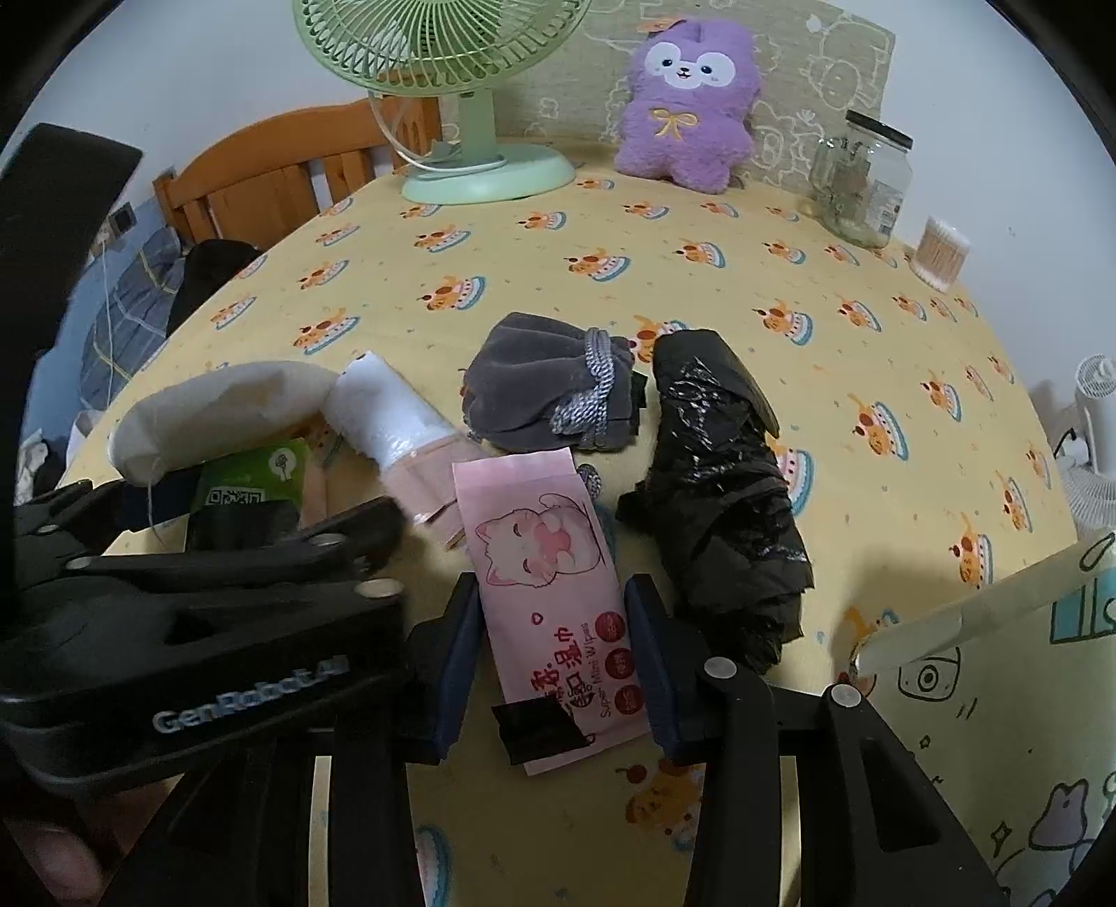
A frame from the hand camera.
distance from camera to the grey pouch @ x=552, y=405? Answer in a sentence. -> The grey pouch @ x=552, y=405 sits about 127 mm away.
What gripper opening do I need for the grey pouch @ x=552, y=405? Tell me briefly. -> Close to 55 mm.
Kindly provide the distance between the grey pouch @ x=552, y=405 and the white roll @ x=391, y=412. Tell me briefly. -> Around 61 mm, point to point.
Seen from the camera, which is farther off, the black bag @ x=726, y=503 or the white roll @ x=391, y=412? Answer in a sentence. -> It's the white roll.
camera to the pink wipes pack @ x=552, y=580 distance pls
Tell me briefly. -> Around 112 mm.
